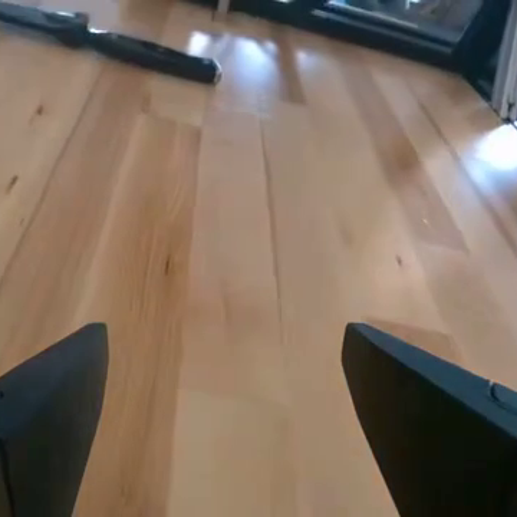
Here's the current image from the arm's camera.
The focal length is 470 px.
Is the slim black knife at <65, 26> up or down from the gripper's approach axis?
For pointing at the slim black knife at <65, 26>, the required vertical shift in the gripper frame is up.
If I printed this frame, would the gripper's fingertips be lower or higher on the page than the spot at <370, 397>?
The gripper's fingertips are higher in the frame.
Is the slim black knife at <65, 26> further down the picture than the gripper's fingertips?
No.
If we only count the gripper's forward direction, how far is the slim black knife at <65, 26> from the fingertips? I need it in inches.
The slim black knife at <65, 26> is 11.9 in ahead.
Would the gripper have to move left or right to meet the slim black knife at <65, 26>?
Left, no doubt.
